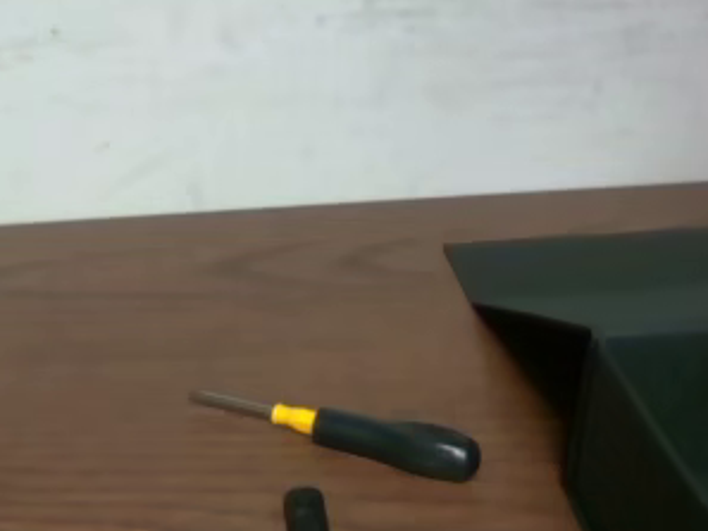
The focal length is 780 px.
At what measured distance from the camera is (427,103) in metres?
0.60

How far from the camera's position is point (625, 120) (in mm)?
624

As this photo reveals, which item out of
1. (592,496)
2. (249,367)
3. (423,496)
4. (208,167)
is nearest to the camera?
(592,496)

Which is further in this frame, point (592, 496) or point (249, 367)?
point (249, 367)

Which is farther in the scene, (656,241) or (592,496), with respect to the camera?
(656,241)

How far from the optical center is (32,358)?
17.05 inches

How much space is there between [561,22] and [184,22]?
0.27 m

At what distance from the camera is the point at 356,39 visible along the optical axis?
57.1 cm

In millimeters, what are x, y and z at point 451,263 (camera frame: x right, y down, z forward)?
(64, -1, 531)

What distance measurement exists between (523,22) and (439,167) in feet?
0.39

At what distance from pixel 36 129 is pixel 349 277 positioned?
26.7 centimetres

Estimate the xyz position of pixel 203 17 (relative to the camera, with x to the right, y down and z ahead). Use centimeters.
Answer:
(-10.7, -17.5, 55.1)

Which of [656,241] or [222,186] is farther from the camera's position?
[222,186]

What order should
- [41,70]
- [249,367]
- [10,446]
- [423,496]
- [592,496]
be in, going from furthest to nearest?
[41,70], [249,367], [10,446], [423,496], [592,496]

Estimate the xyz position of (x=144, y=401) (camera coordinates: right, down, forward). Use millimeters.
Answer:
(-111, 72, 396)

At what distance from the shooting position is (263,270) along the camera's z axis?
52.8 cm

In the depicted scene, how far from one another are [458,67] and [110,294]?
301 mm

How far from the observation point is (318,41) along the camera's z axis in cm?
56.8

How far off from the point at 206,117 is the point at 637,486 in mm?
417

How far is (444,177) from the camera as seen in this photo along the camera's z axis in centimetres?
62.9

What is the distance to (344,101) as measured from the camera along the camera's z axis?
0.59m

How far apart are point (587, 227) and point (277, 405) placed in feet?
0.98

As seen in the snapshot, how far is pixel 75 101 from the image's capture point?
0.57 m
